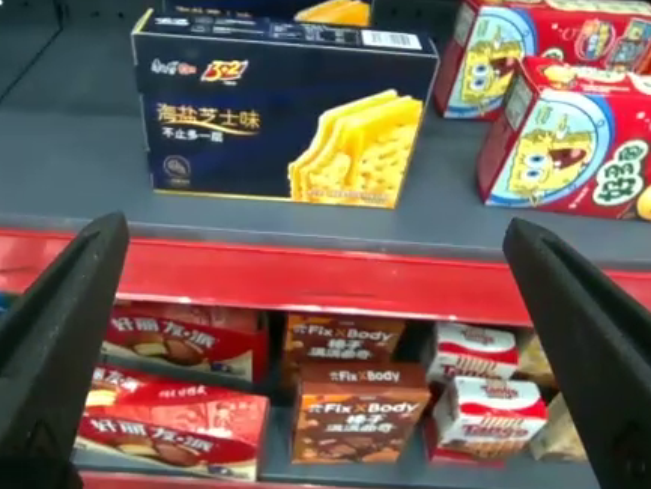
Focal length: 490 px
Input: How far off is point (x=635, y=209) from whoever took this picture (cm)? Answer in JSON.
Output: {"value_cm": 34}
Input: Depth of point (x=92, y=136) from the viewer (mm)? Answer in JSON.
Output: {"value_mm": 354}
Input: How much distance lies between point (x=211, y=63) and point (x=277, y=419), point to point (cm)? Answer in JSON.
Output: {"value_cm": 51}
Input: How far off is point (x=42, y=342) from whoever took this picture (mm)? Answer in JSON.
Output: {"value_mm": 78}
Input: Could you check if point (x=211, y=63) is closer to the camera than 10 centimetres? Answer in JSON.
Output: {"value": false}
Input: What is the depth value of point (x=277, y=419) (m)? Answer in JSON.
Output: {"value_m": 0.65}
